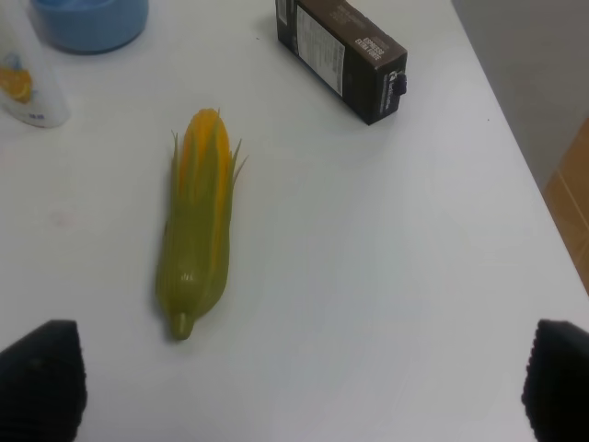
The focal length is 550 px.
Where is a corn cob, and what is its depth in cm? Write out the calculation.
Position in the image: (195, 223)
Edge pixels: (166, 220), (229, 229)
Size in pixels = √((229 - 166)² + (229 - 220)²) = 64 px
Physical size ≈ 4.5 cm
Depth = focal length · physical size / size in pixels = 550 · 4.5 / 64 = 38.7 cm
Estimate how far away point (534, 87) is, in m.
0.918
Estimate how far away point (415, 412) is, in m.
0.350
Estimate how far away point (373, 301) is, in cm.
39.5
